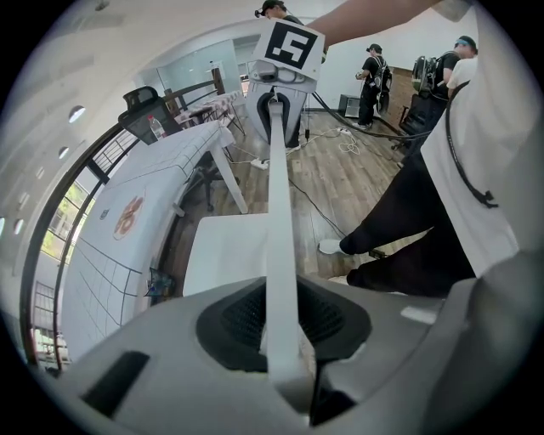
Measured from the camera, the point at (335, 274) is 78.7 centimetres away.
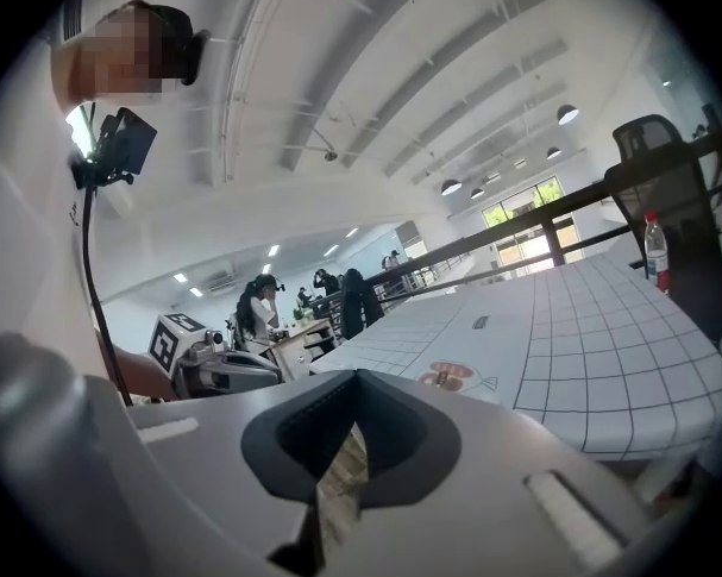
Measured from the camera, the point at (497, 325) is 46.6 centimetres away.
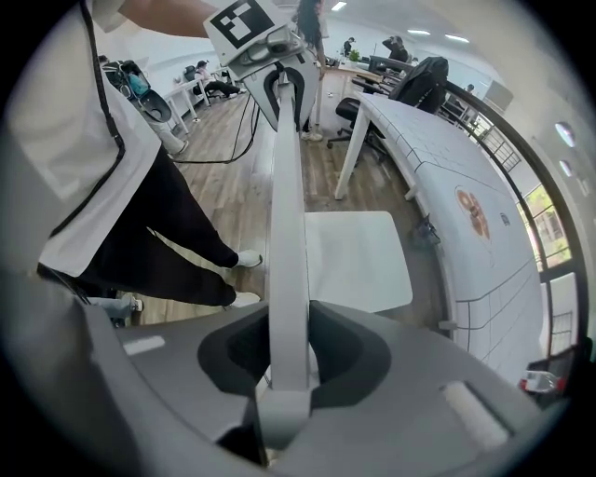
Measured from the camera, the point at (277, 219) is 10.4 centimetres away.
